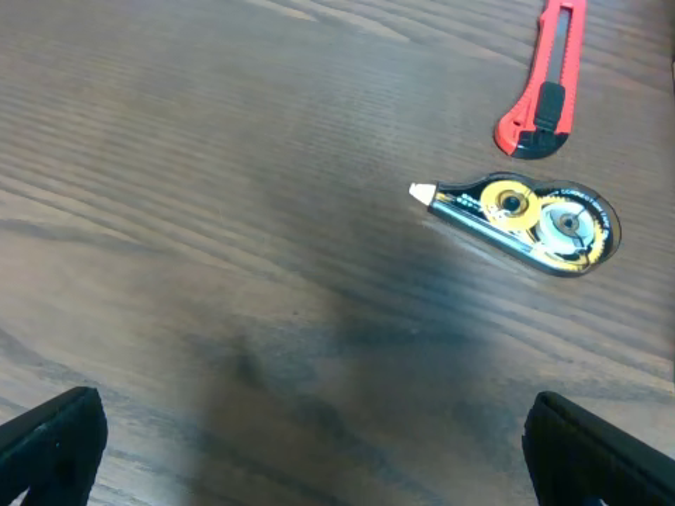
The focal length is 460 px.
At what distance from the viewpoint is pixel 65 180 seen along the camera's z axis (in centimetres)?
26.1

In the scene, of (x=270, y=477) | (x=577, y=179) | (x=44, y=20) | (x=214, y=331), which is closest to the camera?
(x=270, y=477)

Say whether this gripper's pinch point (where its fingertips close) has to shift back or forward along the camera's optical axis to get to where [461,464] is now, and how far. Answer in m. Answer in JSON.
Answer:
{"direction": "forward", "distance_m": 0.102}

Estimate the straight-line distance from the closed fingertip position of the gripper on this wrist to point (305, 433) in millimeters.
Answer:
115

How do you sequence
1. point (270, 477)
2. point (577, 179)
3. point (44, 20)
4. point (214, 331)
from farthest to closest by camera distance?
point (44, 20)
point (577, 179)
point (214, 331)
point (270, 477)

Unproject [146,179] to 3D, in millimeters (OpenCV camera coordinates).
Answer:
(-113, -44, 264)

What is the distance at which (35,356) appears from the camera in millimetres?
209

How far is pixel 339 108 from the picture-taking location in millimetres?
299

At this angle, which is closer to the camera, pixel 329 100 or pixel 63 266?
pixel 63 266

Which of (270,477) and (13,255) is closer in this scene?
(270,477)

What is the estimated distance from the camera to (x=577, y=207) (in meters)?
0.255

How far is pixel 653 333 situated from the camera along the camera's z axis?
0.762 feet

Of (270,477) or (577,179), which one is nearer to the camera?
(270,477)

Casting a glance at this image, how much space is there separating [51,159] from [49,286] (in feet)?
0.291

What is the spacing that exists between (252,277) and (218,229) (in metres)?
0.036

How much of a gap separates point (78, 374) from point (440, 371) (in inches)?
6.70

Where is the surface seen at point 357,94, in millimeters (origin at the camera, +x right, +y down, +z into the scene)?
(13, -106, 307)

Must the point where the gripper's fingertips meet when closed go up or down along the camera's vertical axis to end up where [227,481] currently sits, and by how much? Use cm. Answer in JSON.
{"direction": "down", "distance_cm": 6.2}

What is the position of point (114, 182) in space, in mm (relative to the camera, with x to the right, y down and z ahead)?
(-132, -42, 262)

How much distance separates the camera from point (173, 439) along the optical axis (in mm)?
195

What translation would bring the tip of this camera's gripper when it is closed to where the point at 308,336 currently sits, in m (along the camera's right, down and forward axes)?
(-0.009, 0.007, 0.127)

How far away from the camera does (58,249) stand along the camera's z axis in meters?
0.238

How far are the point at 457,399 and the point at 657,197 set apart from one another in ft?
0.583

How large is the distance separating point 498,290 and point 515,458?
81mm

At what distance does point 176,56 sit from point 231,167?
0.114 metres

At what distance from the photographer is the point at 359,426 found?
0.203 m

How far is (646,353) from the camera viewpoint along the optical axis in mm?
227
